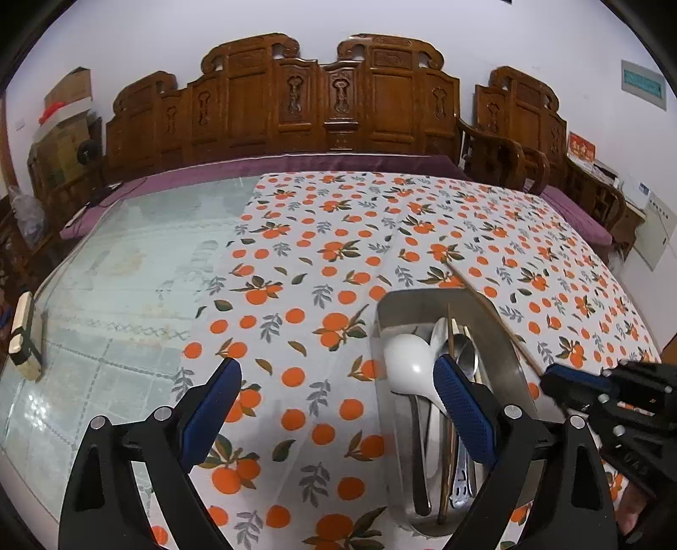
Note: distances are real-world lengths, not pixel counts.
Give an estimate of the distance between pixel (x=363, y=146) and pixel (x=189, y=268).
104.7 centimetres.
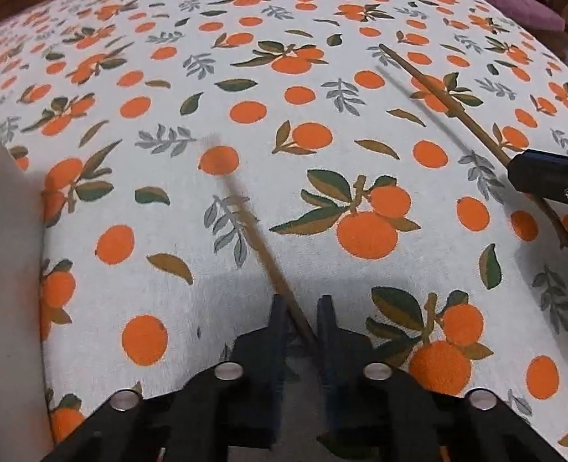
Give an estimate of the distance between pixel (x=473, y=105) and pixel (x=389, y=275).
15.2 centimetres.
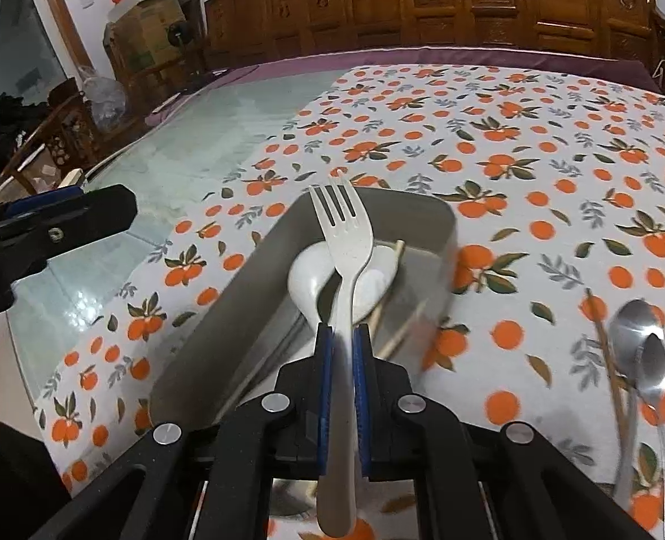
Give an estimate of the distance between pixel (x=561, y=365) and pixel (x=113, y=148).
183.2 centimetres.
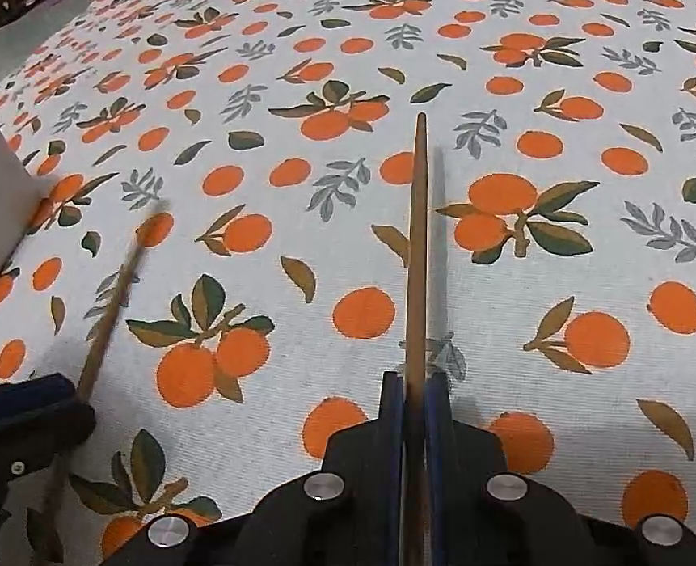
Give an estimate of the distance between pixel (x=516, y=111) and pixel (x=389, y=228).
9.3 centimetres.
